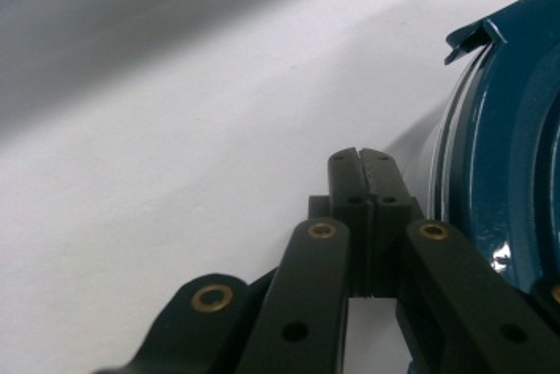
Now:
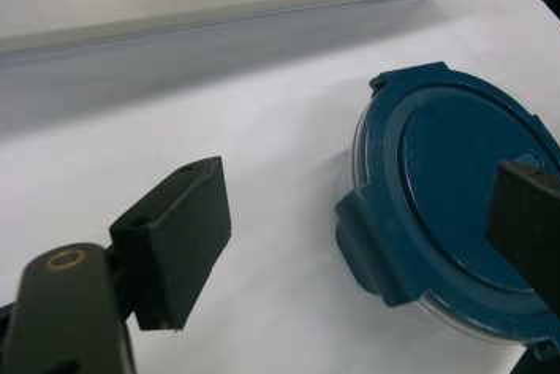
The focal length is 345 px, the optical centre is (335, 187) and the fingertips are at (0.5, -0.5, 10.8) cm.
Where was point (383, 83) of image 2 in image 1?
[484, 38]
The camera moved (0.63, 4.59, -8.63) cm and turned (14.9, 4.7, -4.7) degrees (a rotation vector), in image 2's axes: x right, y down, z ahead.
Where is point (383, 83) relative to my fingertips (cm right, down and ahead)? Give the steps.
Same point in image 1: (484, 38)
Lens distortion: small
Without the rotation = (484, 38) rotated by (-14.9, -4.7, 4.7) degrees = (450, 149)
Disparity in x = 450 - 383 = 67 px
Pixels from centre = 450 - 335 = 115 px
Depth = (focal length * move right - pixels from centre * move ahead) / disparity = (345 * 0.63 - 115 * (-8.63)) / 67 = (217.35 - (-992.45)) / 67 = 1209.8 / 67 = 18.1 cm
Right of the camera = (x - centre x) * depth / focal length = (383 - 335) * 18.1 / 345 = 2.5 cm
Down from the camera = (y - centre y) * depth / focal length = (83 - 187) * 18.1 / 345 = -5.5 cm
From the fingertips = (right, down, depth) - fingertips = (2.5, -5.5, 18.1) - (0.5, -0.5, 10.8) = (2.0, -5.0, 7.3) cm
Would the fingertips close on that exact spot? no
